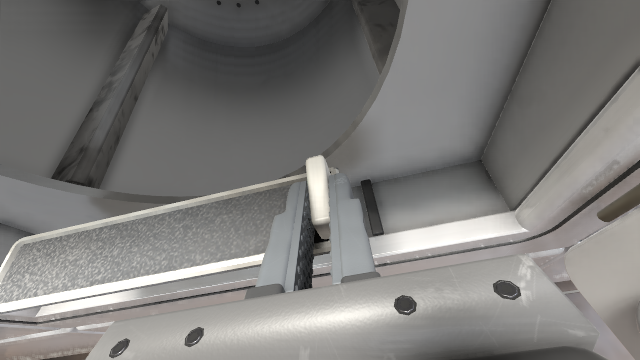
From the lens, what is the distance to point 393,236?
0.260 metres

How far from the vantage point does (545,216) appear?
0.210 meters

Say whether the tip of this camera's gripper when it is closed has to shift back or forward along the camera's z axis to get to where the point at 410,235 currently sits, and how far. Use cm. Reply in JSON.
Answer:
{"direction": "forward", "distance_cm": 10.2}

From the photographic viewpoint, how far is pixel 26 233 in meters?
0.317

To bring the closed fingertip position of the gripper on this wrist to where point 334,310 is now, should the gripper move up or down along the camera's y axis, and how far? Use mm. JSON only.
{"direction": "down", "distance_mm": 23}

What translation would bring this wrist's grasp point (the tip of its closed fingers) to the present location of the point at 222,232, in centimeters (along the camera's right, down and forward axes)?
(-6.4, 2.7, 1.7)

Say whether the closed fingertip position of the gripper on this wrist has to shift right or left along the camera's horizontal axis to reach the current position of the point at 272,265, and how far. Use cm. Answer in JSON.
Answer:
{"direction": "left", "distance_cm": 1.8}

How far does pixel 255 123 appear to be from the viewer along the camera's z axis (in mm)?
516

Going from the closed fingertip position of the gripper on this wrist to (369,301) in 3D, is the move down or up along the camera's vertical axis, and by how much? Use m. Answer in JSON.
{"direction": "down", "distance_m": 0.021}

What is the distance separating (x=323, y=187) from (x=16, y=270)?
238mm

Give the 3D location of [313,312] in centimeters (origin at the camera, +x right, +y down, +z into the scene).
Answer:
(-0.2, 3.1, 6.2)

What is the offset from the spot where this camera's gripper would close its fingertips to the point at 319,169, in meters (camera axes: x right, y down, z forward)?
(-0.001, -0.013, -0.006)

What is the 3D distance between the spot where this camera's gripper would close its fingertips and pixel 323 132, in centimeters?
29.7

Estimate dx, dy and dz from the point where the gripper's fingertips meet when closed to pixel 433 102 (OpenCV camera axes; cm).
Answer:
(9.1, -7.0, 6.1)

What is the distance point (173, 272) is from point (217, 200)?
0.051m

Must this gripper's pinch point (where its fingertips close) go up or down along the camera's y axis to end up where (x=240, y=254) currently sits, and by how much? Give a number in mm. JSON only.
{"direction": "down", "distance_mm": 38}

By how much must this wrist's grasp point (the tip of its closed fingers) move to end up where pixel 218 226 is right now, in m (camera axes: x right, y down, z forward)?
(-0.068, 0.024, 0.020)

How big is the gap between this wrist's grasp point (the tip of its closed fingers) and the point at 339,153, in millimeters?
109

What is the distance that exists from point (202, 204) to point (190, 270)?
0.047 metres

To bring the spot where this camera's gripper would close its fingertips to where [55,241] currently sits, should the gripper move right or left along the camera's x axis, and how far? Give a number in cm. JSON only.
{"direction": "left", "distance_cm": 20.1}
